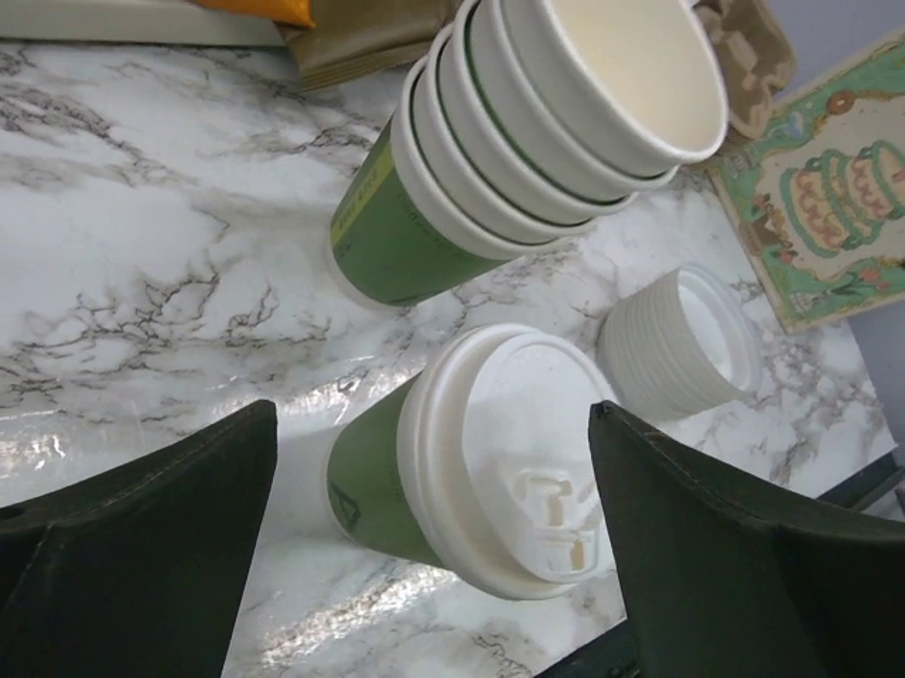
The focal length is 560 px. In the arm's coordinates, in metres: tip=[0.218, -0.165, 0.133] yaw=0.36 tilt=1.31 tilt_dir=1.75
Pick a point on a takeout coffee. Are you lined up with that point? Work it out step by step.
Takeout coffee: at (474, 480)
Where the gripper would land if lowered straight down: (411, 424)
Offset right in the picture ≈ 0.014 m
Offset up in the picture ≈ -0.016 m
Picture right, in the arm's axes = (cos(yaw), sin(yaw)) = (cos(0.36), sin(0.36)) = (0.936, 0.352)
Picture up, in the arm's axes = (-sin(yaw), cos(yaw)) = (-0.352, 0.936)
Move = offset right × picture right + offset up × picture up = 0.014 × (0.936, 0.352) + (-0.016) × (-0.352, 0.936) = (0.019, -0.010) m
Target = tip + move = (0.218, -0.165) + (0.019, -0.010) = (0.237, -0.175) m
Distance to move = √(0.019² + (-0.010)²) = 0.021 m
Lined up (within 0.02 m)? 0.021 ≥ 0.02, so no
